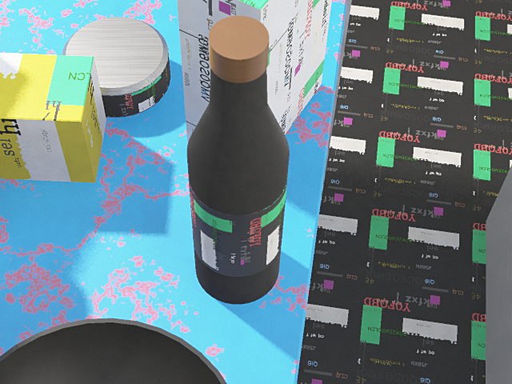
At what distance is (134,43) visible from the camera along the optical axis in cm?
68.8

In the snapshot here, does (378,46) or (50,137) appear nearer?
(50,137)

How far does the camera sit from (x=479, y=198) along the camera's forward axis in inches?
69.67

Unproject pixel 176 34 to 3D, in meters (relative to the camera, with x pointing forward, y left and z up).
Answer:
(0.743, 0.069, 0.137)

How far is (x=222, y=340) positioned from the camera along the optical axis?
0.582m

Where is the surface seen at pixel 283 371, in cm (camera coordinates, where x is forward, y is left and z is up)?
(57.1, -1.8, -11.9)

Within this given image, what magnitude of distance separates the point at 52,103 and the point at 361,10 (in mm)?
1572

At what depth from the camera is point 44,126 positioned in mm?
597

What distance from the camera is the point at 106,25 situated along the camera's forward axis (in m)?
0.698

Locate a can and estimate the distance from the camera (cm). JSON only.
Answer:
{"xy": [125, 62], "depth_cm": 67.6}

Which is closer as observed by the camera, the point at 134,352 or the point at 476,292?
the point at 134,352

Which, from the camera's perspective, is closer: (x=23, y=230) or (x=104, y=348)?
(x=104, y=348)

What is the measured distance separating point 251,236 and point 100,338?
0.118 meters

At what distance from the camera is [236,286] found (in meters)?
0.576

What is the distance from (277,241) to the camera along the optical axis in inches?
21.86

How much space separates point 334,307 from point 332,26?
947mm

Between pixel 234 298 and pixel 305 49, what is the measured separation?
0.622 ft

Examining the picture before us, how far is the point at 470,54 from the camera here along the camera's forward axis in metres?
1.999
